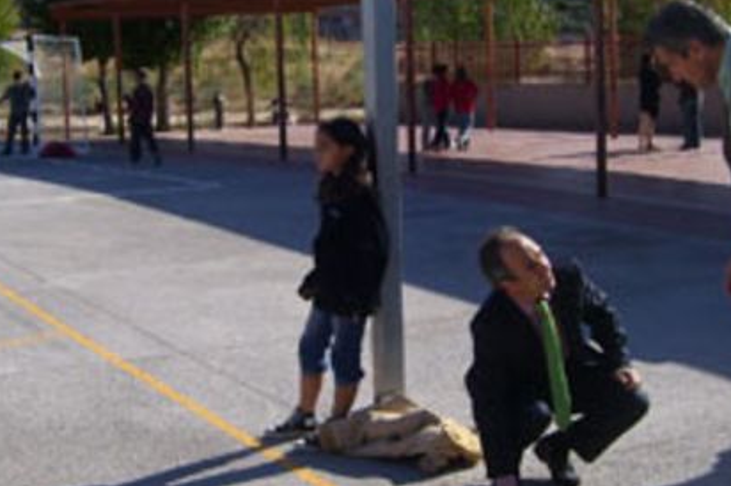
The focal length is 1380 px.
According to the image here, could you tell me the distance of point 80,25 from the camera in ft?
127

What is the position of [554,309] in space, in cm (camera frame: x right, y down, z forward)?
(71, 25, 522)

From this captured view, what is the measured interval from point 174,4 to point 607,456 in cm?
2628

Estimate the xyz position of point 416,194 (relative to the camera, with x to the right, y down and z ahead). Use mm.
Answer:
(622, -601, 16956)

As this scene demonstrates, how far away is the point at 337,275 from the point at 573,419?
1.16 metres

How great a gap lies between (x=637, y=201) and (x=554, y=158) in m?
6.78

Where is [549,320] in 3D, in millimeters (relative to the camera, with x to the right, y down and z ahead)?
(676, 284, 5092)

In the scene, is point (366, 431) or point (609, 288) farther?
point (609, 288)

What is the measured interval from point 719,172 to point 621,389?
522 inches

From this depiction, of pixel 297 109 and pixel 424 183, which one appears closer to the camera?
pixel 424 183

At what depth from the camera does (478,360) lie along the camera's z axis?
517 cm

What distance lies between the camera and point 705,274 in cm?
1038

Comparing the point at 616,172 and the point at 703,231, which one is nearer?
the point at 703,231

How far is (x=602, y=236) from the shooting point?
1260 centimetres

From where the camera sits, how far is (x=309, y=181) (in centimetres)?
1937

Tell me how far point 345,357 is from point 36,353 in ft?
10.1

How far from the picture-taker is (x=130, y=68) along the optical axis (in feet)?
133

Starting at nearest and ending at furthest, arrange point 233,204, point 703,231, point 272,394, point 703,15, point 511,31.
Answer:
point 703,15 < point 272,394 < point 703,231 < point 233,204 < point 511,31

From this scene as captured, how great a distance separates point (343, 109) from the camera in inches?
1778

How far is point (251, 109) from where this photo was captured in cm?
3876

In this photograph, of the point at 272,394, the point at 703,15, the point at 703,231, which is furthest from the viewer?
the point at 703,231

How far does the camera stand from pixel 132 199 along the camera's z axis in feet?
58.2

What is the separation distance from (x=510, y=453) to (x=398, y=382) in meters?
1.25
